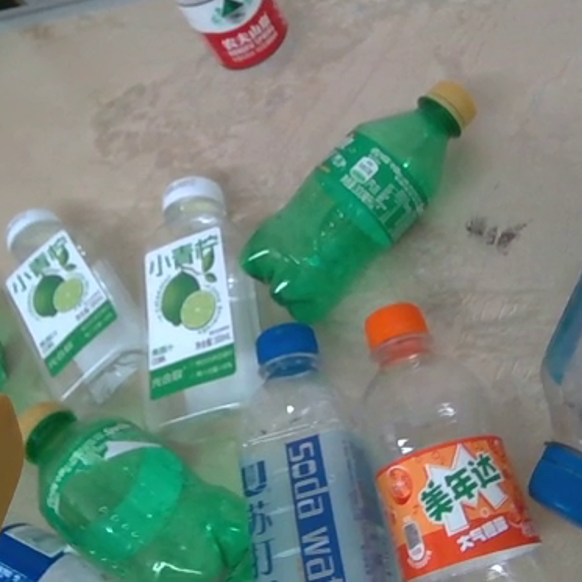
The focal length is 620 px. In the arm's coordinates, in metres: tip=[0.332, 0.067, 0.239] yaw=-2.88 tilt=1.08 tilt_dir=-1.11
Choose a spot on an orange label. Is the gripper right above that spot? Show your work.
Orange label: at (453, 496)
Going straight down, the gripper lands at: (482, 530)
Offset right in the image ≈ -0.009 m
Offset up in the image ≈ 0.012 m
Image right, in the arm's axes = (cos(yaw), sin(yaw)) = (cos(-2.88), sin(-2.88)) = (-0.966, -0.259)
Image up, in the arm's axes = (-sin(yaw), cos(yaw)) = (0.259, -0.966)
Move = offset right * image right + offset up * image up = -0.009 * (-0.966, -0.259) + 0.012 * (0.259, -0.966) = (0.012, -0.009) m
New position = tip + move = (0.332, 0.067) + (0.012, -0.009) = (0.344, 0.058) m
Distance to move = sqrt(0.012^2 + (-0.009)^2) = 0.015 m
Lined up (within 0.02 m)? 0.015 < 0.02, so yes
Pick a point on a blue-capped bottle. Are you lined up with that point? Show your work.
Blue-capped bottle: at (317, 523)
Going straight down, the gripper lands at: (482, 530)
Offset right in the image ≈ -0.065 m
Offset up in the image ≈ 0.005 m
Image right, in the arm's axes = (cos(yaw), sin(yaw)) = (cos(-2.88), sin(-2.88)) = (-0.966, -0.259)
Image up, in the arm's axes = (-sin(yaw), cos(yaw)) = (0.259, -0.966)
Move = offset right * image right + offset up * image up = -0.065 * (-0.966, -0.259) + 0.005 * (0.259, -0.966) = (0.064, 0.012) m
New position = tip + move = (0.332, 0.067) + (0.064, 0.012) = (0.396, 0.079) m
Distance to move = sqrt(0.064^2 + 0.012^2) = 0.065 m
Lined up (within 0.02 m)? 0.065 >= 0.02, so no
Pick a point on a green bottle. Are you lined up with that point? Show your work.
Green bottle: at (376, 183)
Going straight down, the gripper lands at: (482, 530)
Offset right in the image ≈ -0.033 m
Offset up in the image ≈ 0.163 m
Image right, in the arm's axes = (cos(yaw), sin(yaw)) = (cos(-2.88), sin(-2.88)) = (-0.966, -0.259)
Image up, in the arm's axes = (-sin(yaw), cos(yaw)) = (0.259, -0.966)
Move = offset right * image right + offset up * image up = -0.033 * (-0.966, -0.259) + 0.163 * (0.259, -0.966) = (0.074, -0.149) m
New position = tip + move = (0.332, 0.067) + (0.074, -0.149) = (0.406, -0.082) m
Distance to move = sqrt(0.074^2 + (-0.149)^2) = 0.166 m
Lined up (within 0.02 m)? 0.166 >= 0.02, so no
